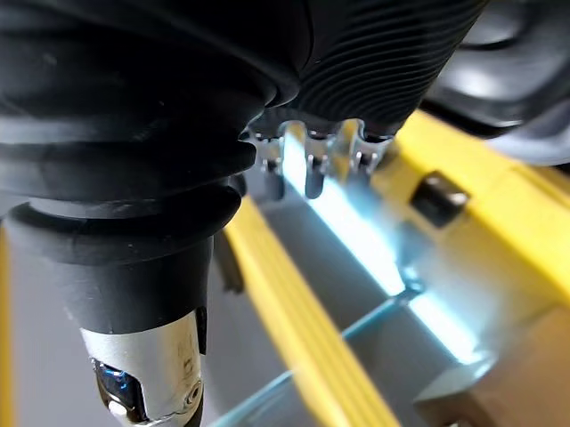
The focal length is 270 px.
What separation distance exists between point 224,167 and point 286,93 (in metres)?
0.023

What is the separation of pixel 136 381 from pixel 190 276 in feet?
0.099

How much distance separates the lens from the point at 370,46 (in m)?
0.063

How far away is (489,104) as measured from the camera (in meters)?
0.188

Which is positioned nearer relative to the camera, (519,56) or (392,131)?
(392,131)

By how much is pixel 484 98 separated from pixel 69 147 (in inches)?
9.52

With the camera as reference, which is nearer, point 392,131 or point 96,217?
point 96,217

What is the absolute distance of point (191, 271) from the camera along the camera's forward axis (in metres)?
0.062

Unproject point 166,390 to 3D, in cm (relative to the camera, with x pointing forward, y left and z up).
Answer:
(7.1, 2.9, -4.4)

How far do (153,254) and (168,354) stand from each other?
0.031 meters

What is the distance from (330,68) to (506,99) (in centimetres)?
18.3

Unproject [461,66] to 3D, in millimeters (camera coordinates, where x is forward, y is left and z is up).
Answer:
(188, -129, 111)

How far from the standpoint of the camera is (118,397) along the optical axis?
0.066 meters

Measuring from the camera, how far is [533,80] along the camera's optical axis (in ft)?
0.525

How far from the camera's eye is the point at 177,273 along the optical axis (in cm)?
5.9

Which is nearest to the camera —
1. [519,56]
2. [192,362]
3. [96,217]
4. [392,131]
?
[96,217]

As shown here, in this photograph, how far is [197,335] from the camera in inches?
2.85

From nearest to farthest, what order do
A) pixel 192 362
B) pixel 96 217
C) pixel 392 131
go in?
1. pixel 96 217
2. pixel 192 362
3. pixel 392 131

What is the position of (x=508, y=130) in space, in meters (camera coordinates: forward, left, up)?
(0.195, -0.168, 0.069)

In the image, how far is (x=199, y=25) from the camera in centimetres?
4.0

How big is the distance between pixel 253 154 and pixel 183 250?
0.098 ft

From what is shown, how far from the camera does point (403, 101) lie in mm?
86
